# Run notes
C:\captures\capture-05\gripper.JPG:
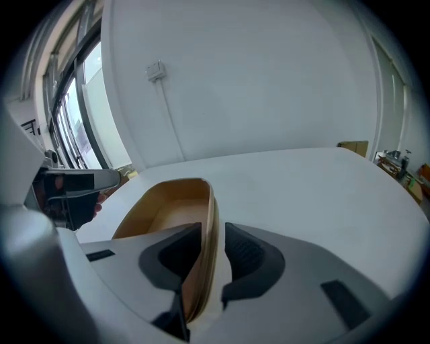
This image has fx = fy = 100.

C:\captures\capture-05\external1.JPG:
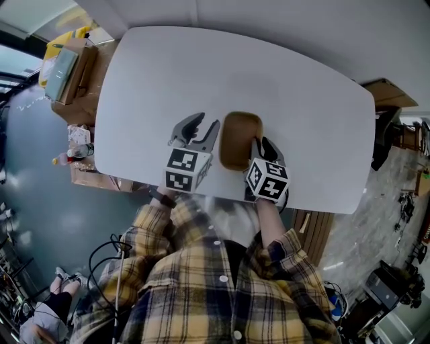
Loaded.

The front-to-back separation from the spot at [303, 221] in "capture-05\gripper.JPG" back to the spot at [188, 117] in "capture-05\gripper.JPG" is 12.3 in.
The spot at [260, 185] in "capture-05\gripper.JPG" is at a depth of 9.9 in.
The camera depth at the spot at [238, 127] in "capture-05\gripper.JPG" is 18.1 in.
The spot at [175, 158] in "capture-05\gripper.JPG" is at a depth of 22.3 in.
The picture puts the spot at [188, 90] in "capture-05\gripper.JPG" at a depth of 15.4 in.
